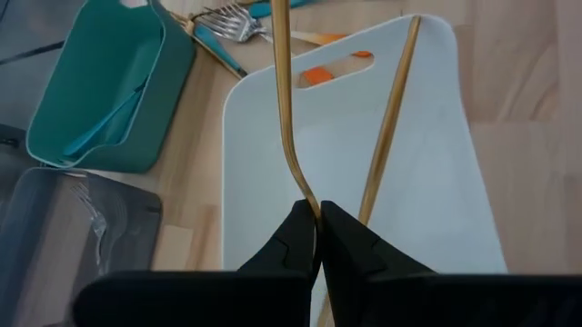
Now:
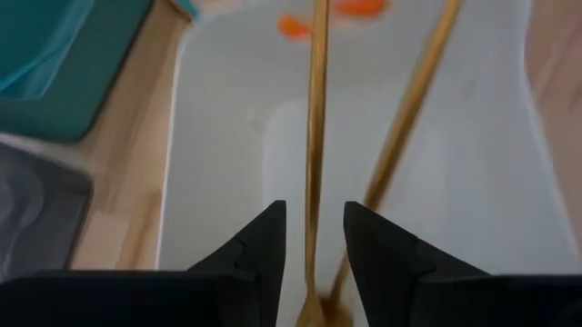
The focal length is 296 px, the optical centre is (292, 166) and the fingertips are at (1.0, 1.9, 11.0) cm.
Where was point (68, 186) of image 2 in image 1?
[145, 206]
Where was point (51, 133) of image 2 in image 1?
[128, 167]
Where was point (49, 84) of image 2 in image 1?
[128, 132]
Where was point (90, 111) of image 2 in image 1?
[156, 146]
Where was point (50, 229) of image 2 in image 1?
[135, 240]
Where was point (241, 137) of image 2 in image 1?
[272, 162]
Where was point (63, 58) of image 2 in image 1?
[136, 113]
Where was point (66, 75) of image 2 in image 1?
[139, 124]
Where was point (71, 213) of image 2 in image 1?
[149, 227]
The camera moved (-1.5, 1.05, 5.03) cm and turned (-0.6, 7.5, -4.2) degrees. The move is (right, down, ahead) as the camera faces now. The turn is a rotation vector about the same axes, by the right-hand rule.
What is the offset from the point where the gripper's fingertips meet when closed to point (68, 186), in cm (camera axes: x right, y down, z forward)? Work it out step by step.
In image 1: (145, 206)
Lens distortion: small, but the point shifts too little to triangulate reliably
Depth ≈ 24.2 cm
Right of the camera ≈ -18.6 cm
Down from the camera ≈ 1.7 cm
Offset = (right, down, depth) - fingertips = (-18.6, 1.7, 24.2) - (1.0, 1.9, 11.0) = (-19.6, -0.2, 13.2) cm
Would closing now pinch that exact spot? no
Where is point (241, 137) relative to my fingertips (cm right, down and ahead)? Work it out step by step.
In image 1: (272, 162)
Lens distortion: small
With the camera's turn undone = (272, 162) rotated by (0.6, -7.5, 4.2) degrees = (233, 156)
Shift in y = 156 - 137 = 19 px
Pixels from centre = 156 - 166 = -10 px
Depth = (focal length × move down - pixels from centre × move ahead) / shift = (296 × 1.05 - (-10) × 5.03) / 19 = (310.8 - (-50.3)) / 19 = 361.1 / 19 = 19.0 cm
Right of the camera = (x - centre x) × depth / focal length = (241 - 292) × 19.0 / 296 = -3.3 cm
Down from the camera = (y - centre y) × depth / focal length = (137 - 166) × 19.0 / 296 = -1.9 cm
Offset = (right, down, depth) - fingertips = (-3.3, -1.9, 19.0) - (1.0, 1.9, 11.0) = (-4.3, -3.8, 8.0) cm
Would closing now pinch that exact spot? no
